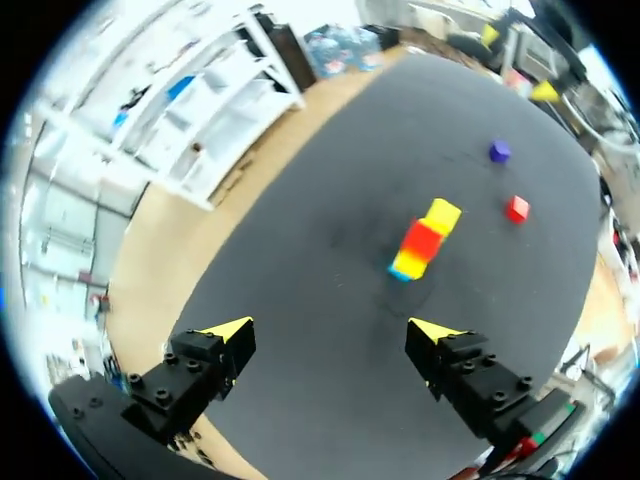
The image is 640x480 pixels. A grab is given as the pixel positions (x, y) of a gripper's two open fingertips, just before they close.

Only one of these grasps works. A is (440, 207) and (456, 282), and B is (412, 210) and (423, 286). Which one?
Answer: B

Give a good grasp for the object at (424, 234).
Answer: [[393, 241], [436, 267]]

